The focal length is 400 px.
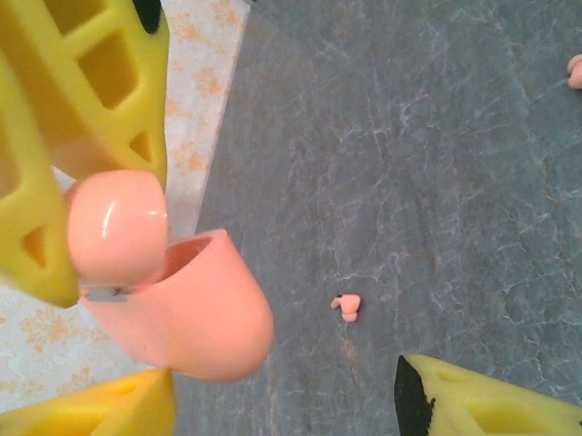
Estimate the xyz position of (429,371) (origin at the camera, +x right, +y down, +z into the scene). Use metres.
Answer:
(0.027, 0.030, 0.079)

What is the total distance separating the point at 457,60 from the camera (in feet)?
1.082

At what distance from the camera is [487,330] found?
0.806 ft

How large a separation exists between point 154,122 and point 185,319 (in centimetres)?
3.9

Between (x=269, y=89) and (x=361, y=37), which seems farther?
(x=269, y=89)

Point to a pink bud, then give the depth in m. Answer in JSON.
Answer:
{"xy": [345, 307], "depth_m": 0.324}

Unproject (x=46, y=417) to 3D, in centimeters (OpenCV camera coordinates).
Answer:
(-4.1, 3.3, 6.4)

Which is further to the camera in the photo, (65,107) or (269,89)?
(269,89)

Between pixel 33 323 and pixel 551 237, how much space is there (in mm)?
550

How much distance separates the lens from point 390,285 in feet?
1.019

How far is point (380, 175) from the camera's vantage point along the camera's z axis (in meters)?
0.356

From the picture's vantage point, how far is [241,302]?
0.082m

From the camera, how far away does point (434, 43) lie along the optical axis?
355 mm

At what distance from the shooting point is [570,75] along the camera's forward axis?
251 mm

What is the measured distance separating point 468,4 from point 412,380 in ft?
1.162

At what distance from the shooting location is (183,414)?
482 mm

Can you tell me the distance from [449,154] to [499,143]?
37mm

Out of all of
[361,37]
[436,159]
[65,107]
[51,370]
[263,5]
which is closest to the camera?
[65,107]
